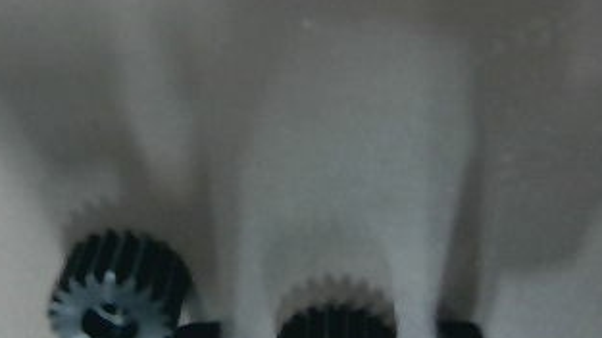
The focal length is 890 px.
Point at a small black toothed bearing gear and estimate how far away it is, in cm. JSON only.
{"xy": [124, 285], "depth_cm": 14.2}
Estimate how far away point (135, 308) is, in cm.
14.4
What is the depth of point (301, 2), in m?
0.126
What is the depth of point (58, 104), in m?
0.137
